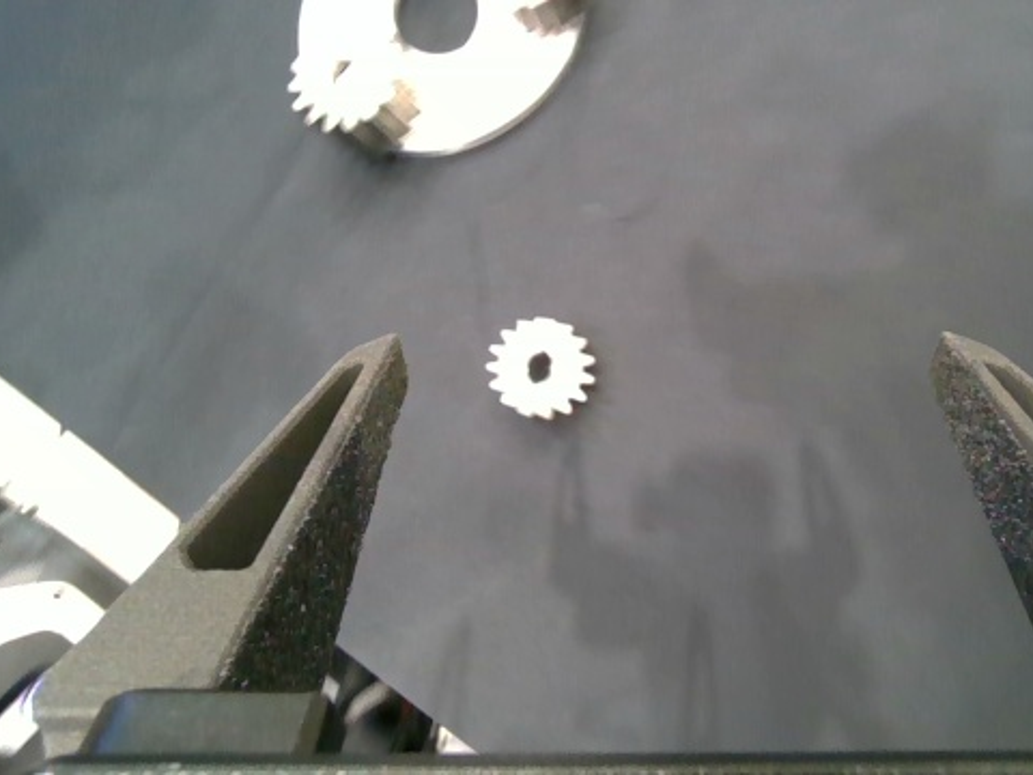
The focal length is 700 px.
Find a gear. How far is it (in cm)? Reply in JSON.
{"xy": [539, 367], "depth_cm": 29.7}
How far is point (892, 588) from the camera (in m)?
0.282
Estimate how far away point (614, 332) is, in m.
0.309
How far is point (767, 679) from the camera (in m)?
0.287
